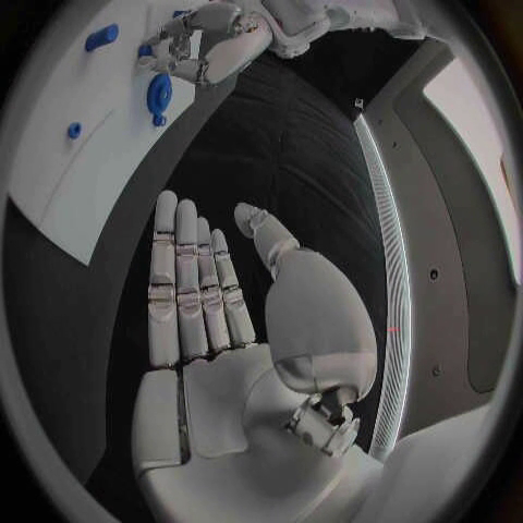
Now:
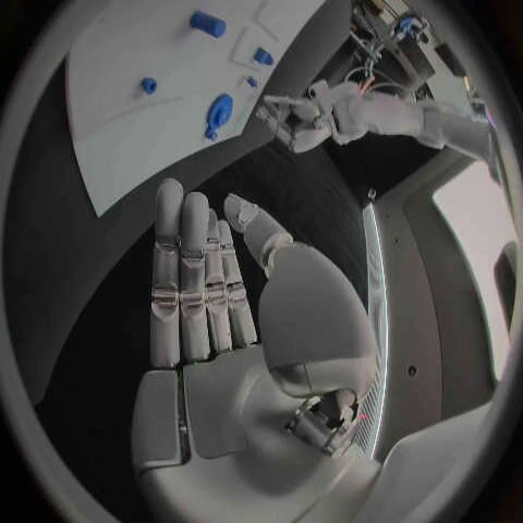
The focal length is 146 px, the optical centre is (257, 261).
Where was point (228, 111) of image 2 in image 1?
[167, 88]
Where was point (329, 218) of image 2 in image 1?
[320, 142]
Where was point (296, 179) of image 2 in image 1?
[275, 116]
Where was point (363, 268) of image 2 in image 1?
[366, 181]
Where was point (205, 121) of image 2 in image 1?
[148, 112]
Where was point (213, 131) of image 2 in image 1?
[160, 116]
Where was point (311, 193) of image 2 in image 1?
[293, 124]
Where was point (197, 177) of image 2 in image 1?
[166, 167]
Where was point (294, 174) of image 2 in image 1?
[271, 113]
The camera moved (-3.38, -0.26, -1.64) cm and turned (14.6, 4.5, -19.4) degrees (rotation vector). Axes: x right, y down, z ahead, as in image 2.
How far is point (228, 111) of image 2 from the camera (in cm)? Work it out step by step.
Same point in image 1: (167, 88)
Lens distortion: too large to triangulate
Depth by eye ≈ 22.2 cm
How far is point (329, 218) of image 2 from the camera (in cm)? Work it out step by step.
Same point in image 1: (320, 142)
Lens distortion: too large to triangulate
Depth by eye ≈ 153.5 cm
